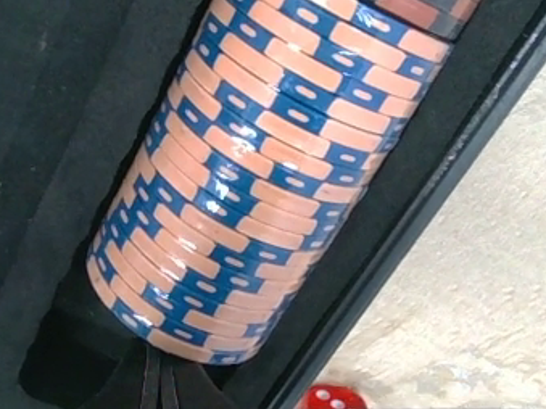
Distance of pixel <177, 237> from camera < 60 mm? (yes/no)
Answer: no
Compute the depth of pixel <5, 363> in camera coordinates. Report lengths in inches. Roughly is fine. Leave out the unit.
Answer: 6
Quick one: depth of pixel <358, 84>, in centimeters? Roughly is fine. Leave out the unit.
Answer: 11
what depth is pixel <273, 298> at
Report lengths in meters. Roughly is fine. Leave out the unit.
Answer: 0.13
